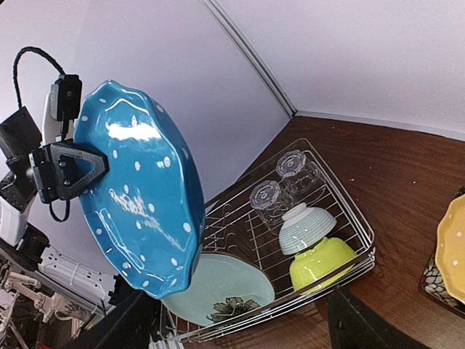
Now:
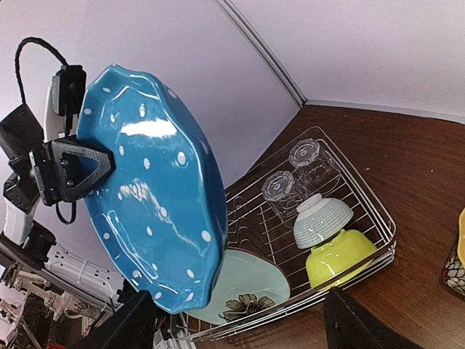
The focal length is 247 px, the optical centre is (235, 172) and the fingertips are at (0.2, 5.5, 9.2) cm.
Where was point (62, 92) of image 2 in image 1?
[60, 100]
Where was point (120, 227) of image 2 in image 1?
[112, 223]
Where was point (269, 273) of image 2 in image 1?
[255, 277]
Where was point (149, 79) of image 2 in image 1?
[140, 95]
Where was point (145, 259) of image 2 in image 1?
[134, 252]
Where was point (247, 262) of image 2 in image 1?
[234, 267]
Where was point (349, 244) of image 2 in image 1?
[331, 251]
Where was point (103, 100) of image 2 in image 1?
[99, 109]
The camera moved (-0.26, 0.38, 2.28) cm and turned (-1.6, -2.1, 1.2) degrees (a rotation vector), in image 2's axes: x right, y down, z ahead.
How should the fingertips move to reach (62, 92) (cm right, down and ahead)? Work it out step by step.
Match in image 1: (60, 100)
Lens distortion: too large to triangulate
Estimated depth ≈ 20.1 cm
Right of the camera ≈ -17.9 cm
Down from the camera ≈ -8.2 cm
Offset = (right, down, depth) − fingertips = (-17.9, -8.2, 20.1) − (0.2, 5.5, 9.2) = (-18.1, -13.7, 10.9) cm
Would the fingertips close on that exact spot? no
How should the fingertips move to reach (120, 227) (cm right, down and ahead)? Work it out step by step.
Match in image 1: (112, 223)
Lens distortion: too large to triangulate
Estimated depth ≈ 22.1 cm
Right of the camera ≈ -11.3 cm
Down from the camera ≈ 5.3 cm
Offset = (right, down, depth) − fingertips = (-11.3, 5.3, 22.1) − (0.2, 5.5, 9.2) = (-11.5, -0.2, 12.9) cm
Would the fingertips close on that exact spot? no
